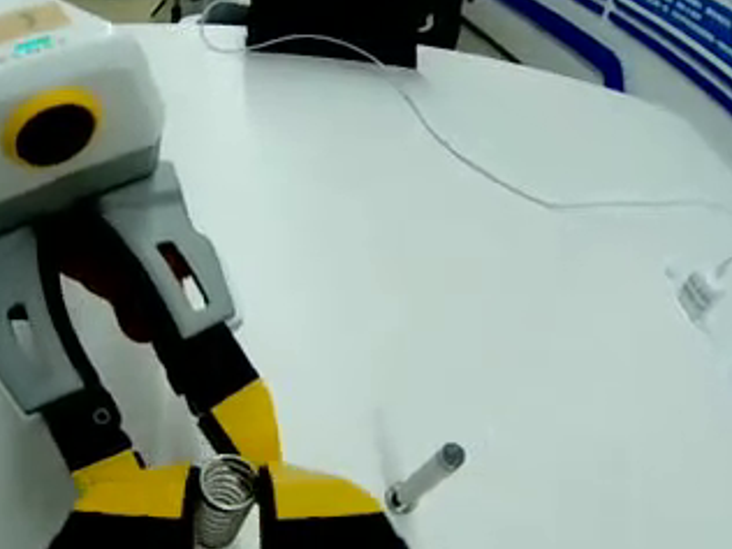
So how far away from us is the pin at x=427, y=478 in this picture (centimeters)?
The camera is 19.2 cm from the pin at x=427, y=478.
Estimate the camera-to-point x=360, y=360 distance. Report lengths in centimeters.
About 27.5 cm.
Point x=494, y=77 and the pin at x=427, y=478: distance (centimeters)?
~63.1 cm
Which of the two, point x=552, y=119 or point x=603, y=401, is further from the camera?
Point x=552, y=119.
